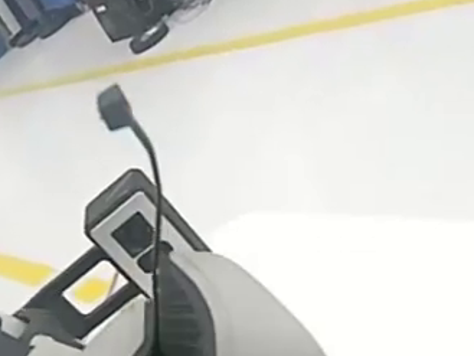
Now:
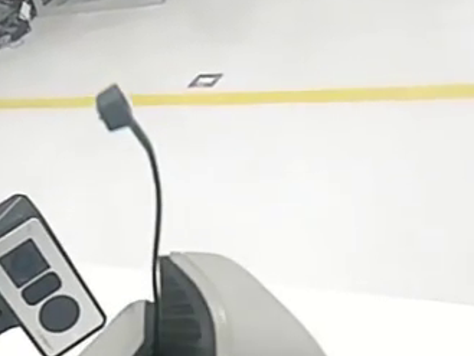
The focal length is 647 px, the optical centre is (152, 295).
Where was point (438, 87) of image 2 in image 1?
out of view
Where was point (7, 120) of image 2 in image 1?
[228, 63]
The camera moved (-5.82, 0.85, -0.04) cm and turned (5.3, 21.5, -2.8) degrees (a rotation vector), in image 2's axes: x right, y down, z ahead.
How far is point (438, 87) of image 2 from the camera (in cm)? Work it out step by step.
In image 1: out of view, so can't triangulate
Estimated depth ≈ 216.3 cm
